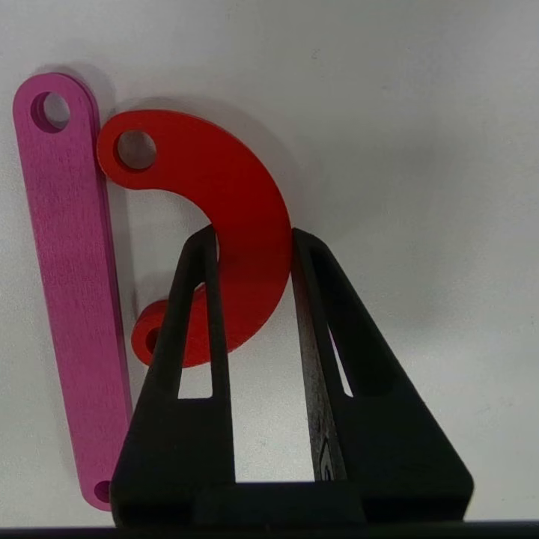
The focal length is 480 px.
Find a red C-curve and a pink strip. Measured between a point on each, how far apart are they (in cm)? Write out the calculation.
Red C-curve: pixel (206, 167), depth ~ 11.1 cm
Pink strip: pixel (57, 154), depth ~ 11.5 cm
Difference in the image plane ~ 3.6 cm
Depth difference = 11.5 - 11.1 = 0.4 cm
Total distance = sqrt(difference in the image plane**2 + depth difference**2) = sqrt(3.6**2 + 0.4**2) = 3.6 cm
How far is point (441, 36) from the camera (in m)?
0.109
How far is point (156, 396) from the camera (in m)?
0.080
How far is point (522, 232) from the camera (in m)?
0.124
